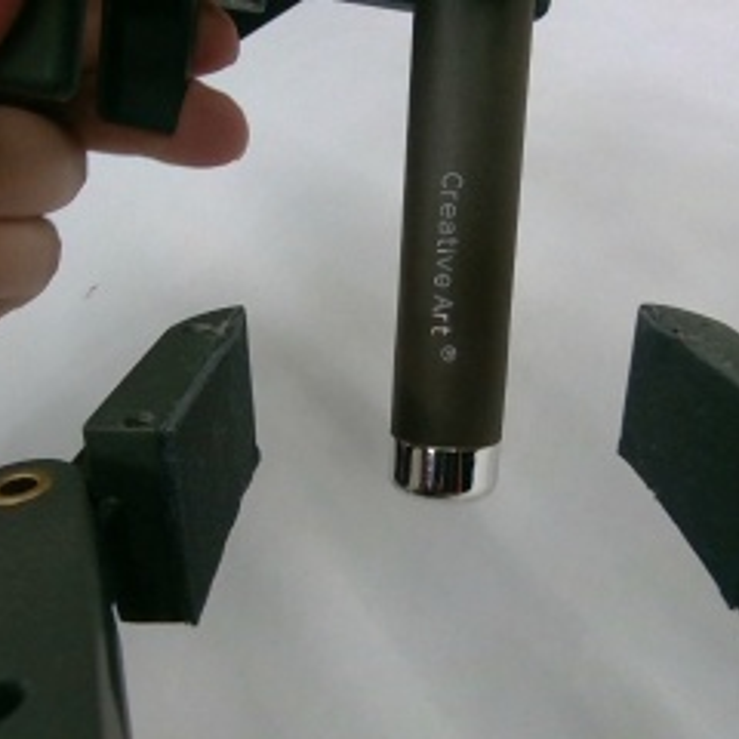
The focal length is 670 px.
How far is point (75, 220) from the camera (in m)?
0.349
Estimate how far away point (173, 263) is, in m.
0.302
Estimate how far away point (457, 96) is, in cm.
10.1
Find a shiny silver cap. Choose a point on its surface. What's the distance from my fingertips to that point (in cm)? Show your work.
Where the fingertips would meet: at (446, 408), depth ≈ 11.2 cm
Shiny silver cap: at (444, 469), depth ≈ 10.4 cm
Forward = object depth − fingertip depth = 10.4 − 11.2 = -0.8 cm
Right of the fingertips ≈ -0.1 cm
Down from the fingertips ≈ 0.9 cm
Total distance = √(forward² + right² + down²) = √((-0.8)² + (-0.1)² + 0.9²) = 1.2 cm
